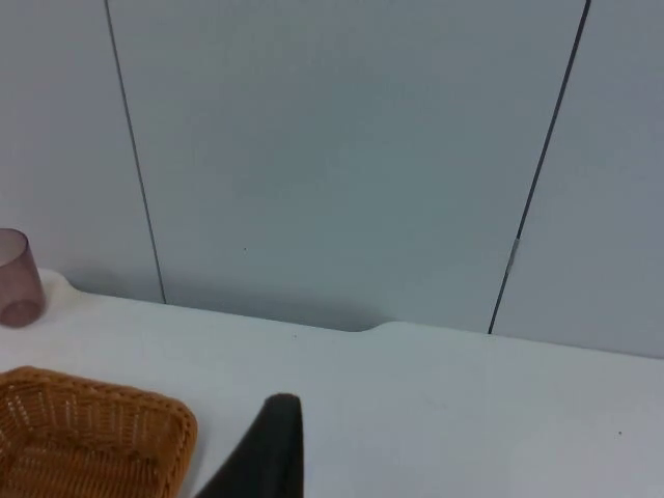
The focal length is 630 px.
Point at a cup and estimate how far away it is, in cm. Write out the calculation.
Position in the image: (20, 279)
Edges: (23, 233), (23, 326)
Span in pixels = 326 - 233 = 93 px
Actual span ≈ 10.7 cm
Depth = focal length * actual span / span in pixels = 630 * 10.7 / 93 = 72.5 cm
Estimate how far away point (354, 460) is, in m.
0.615
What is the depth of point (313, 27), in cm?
53.6
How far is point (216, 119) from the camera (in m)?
0.613
